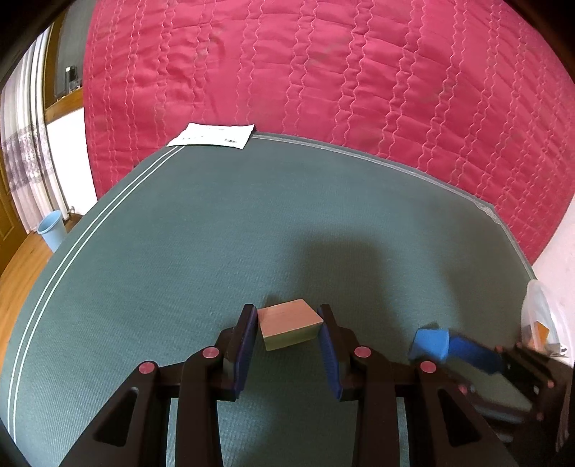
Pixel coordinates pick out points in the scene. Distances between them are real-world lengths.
Q: How far would I have to move to get from point (315,259) to point (320,194) in a straight line?
A: 4.2 in
Q: Please tell me the depth of point (449,103) as seen from the camera.
A: 11.2 in
Q: What distance is there between point (313,371) and point (413,377)?
A: 2.9 in
Q: depth of point (313,371)
A: 5.0 in
Q: Quick one: point (362,81) or point (320,194), which is farther out from the camera?
A: Point (362,81)
Q: What's the depth to point (413,377)?
A: 2.6 in
